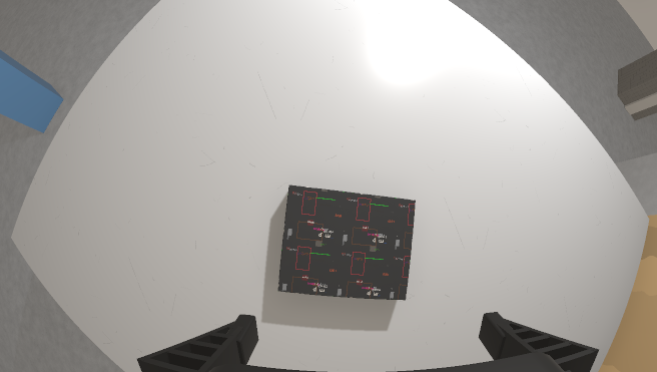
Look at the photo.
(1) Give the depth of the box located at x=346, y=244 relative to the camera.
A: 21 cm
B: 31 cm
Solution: B
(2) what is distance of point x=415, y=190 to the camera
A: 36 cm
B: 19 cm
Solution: A
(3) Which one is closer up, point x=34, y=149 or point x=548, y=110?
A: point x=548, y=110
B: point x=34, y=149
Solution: A
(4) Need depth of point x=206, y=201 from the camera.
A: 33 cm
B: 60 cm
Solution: A
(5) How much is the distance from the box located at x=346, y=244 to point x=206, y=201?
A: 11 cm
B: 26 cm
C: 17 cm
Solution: C
